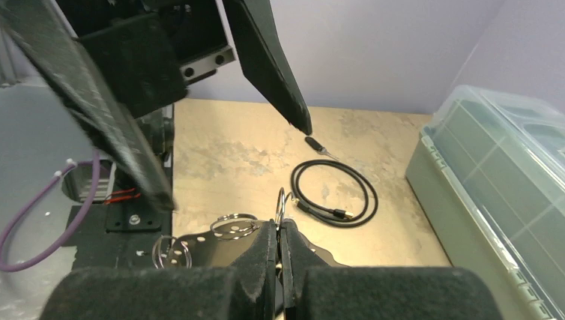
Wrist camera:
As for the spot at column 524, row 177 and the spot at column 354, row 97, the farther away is the spot at column 354, row 97.
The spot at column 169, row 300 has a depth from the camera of 3 cm.
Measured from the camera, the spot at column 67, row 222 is 42 cm away.
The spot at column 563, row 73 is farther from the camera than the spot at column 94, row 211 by 20 cm.
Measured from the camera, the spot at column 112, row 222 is 43 cm away.
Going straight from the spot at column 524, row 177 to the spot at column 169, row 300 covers 49 cm.
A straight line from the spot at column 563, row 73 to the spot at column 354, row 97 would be 43 cm long.
